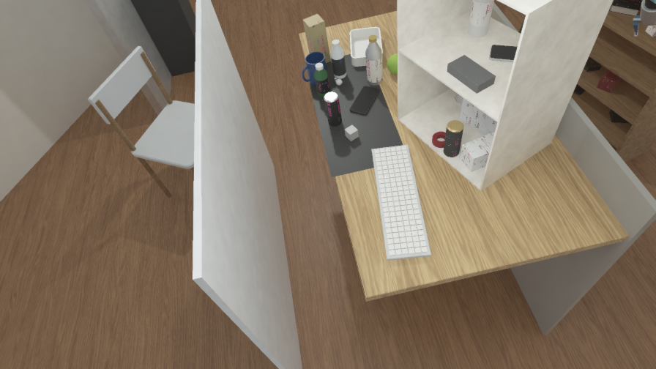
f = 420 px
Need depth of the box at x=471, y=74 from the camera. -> Roughly 3.9 feet
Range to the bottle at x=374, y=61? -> Roughly 5.3 feet
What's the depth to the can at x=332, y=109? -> Roughly 5.0 feet
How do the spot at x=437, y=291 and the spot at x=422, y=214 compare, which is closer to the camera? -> The spot at x=422, y=214
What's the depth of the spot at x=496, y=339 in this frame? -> Roughly 6.3 feet
